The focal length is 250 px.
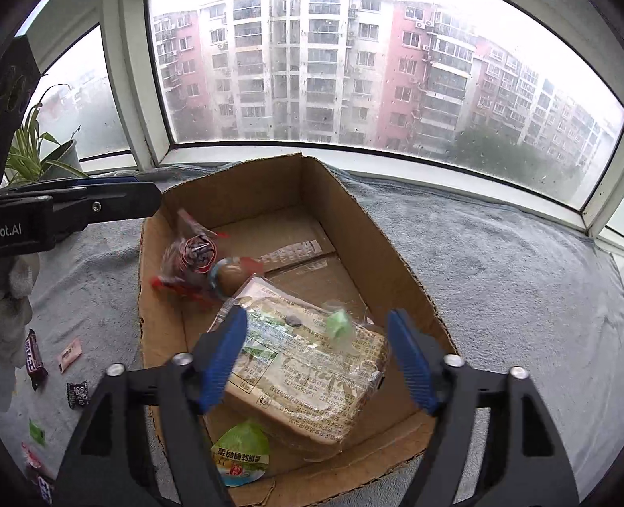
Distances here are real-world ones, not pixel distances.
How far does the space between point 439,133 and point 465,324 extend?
24.7 centimetres

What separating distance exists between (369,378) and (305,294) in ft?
0.307

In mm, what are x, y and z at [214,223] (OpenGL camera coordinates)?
(-103, 32, -244)

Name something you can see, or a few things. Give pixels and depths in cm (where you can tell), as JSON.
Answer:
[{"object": "open brown cardboard box", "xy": [366, 231], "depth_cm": 18.1}, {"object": "pink sachet", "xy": [69, 354]}, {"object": "blue-edged wrapper", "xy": [229, 275], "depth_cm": 18.3}, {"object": "black-wrapped candy", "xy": [78, 393]}, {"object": "green-lidded jelly cup", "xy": [241, 454]}, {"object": "dark purple bar", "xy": [35, 358]}]

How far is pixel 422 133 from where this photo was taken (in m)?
0.280

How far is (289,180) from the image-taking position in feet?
0.810

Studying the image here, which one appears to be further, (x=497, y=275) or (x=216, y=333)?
(x=497, y=275)

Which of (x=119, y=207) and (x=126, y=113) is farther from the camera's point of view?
(x=126, y=113)

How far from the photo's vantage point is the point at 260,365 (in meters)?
0.129

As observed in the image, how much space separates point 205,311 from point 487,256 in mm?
299

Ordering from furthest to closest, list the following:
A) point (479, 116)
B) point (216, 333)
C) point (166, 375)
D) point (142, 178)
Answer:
point (142, 178)
point (479, 116)
point (216, 333)
point (166, 375)

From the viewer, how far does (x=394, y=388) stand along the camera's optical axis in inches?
5.96

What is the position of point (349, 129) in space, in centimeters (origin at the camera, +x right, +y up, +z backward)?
(5.0, 16.6, -29.7)

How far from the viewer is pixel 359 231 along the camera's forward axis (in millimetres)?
189

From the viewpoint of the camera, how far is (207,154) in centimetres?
32.2

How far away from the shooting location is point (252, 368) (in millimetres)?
128

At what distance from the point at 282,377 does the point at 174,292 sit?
4.73 inches

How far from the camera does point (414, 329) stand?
9.1 centimetres
